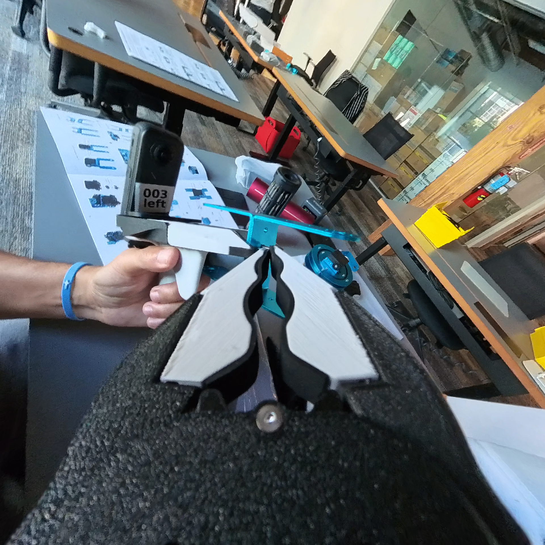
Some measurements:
[request] How big is the depth gap between the table at (50, 224) and the blue bracket at (262, 233)? Use mm. Digits only.
[reply] 208
[request] camera to pixel (127, 70) distance pls
Use mm. Digits only.
[reply] 756
[request] Determine the distance from the table at (50, 224) to the blue bracket at (262, 233). Use mm. Digits only.
[reply] 400
[request] What's the distance to pixel (436, 358) from the camera position? Use mm. Digits only.
[reply] 2006
[request] I'm wondering how far pixel (522, 459) is from pixel (368, 102). Use mm. Digits only.
[reply] 5340
[request] Say the depth of pixel (522, 459). Use mm. Digits only.
[reply] 347
